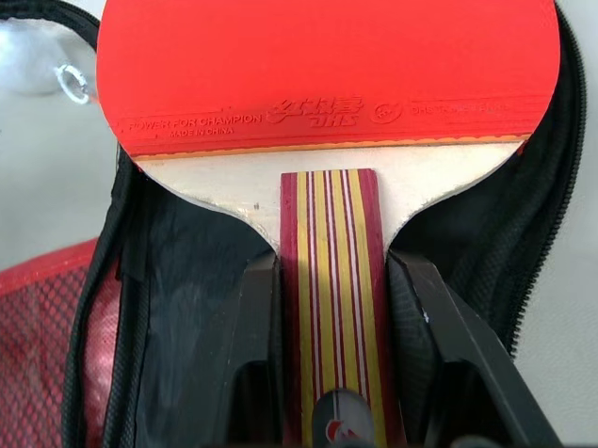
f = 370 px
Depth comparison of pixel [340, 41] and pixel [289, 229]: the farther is pixel [340, 41].
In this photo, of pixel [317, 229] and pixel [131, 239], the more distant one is pixel [131, 239].
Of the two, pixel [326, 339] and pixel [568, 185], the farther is pixel [568, 185].
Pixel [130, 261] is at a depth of 6 in.
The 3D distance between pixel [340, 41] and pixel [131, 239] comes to 4 in.
